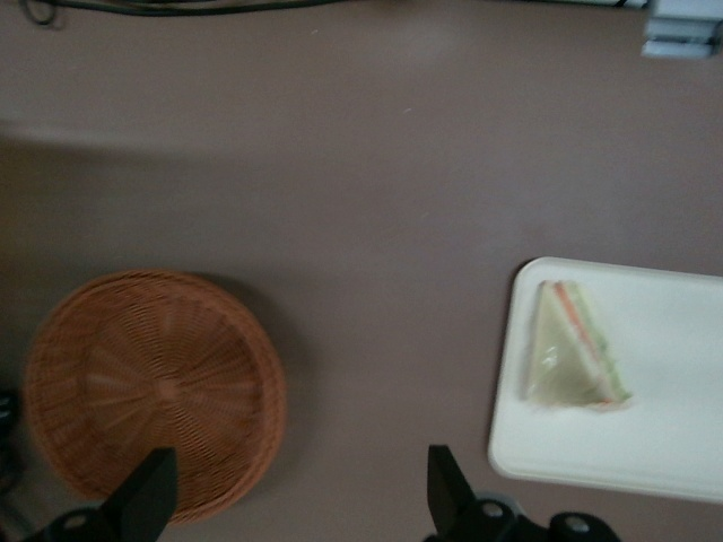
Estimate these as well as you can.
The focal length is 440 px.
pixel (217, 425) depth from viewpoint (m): 0.513
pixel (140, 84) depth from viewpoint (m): 0.511
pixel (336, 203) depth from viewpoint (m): 0.514
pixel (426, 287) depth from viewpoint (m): 0.517
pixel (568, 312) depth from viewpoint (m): 0.509
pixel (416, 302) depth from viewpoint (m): 0.518
